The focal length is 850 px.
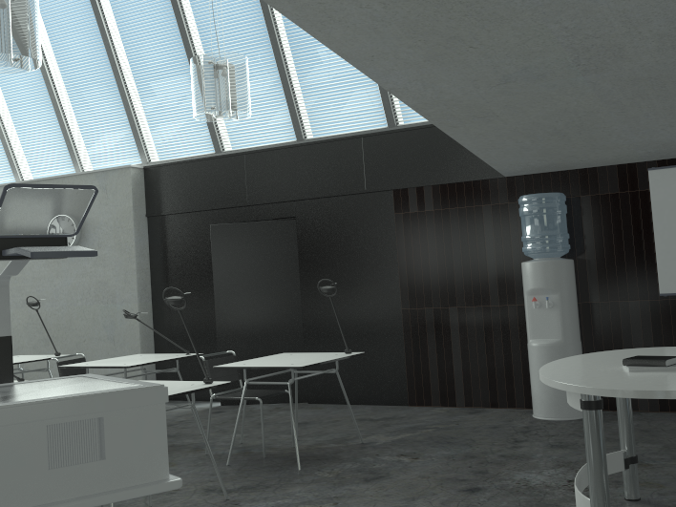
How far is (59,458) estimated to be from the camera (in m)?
2.16

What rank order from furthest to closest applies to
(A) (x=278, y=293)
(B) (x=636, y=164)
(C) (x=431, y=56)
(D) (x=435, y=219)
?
(A) (x=278, y=293)
(D) (x=435, y=219)
(B) (x=636, y=164)
(C) (x=431, y=56)

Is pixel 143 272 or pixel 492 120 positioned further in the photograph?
pixel 143 272

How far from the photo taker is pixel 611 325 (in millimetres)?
6844

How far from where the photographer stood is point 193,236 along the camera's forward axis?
8.90 m

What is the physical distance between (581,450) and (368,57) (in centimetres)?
286

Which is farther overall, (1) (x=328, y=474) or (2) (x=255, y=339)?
(2) (x=255, y=339)

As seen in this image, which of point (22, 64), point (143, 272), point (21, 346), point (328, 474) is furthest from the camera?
point (21, 346)

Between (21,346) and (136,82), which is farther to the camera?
(21,346)

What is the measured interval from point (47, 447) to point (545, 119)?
4.44 metres

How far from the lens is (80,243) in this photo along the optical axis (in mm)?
9382

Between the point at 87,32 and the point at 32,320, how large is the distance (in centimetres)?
331

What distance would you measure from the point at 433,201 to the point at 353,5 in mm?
3617

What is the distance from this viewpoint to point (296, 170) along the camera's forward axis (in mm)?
8278

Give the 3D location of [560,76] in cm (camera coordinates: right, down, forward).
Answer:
(132, -105, 499)

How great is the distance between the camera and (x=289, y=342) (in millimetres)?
8355

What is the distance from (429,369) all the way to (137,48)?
4.46m

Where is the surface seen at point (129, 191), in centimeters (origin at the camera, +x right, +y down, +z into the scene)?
(-223, -66, 905)

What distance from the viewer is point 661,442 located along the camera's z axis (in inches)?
220

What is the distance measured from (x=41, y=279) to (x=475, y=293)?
16.8 feet

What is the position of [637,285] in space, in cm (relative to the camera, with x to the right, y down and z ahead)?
(238, 25, 674)

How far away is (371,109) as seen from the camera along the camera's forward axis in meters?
7.87

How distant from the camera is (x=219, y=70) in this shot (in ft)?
16.8
